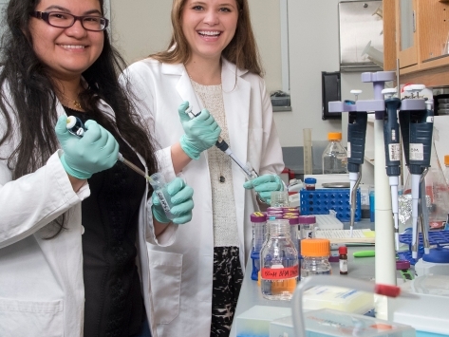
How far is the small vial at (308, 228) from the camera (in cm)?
150.4
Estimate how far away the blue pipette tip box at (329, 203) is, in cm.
208.8
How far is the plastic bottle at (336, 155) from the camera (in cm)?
331.4
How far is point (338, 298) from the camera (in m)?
0.95
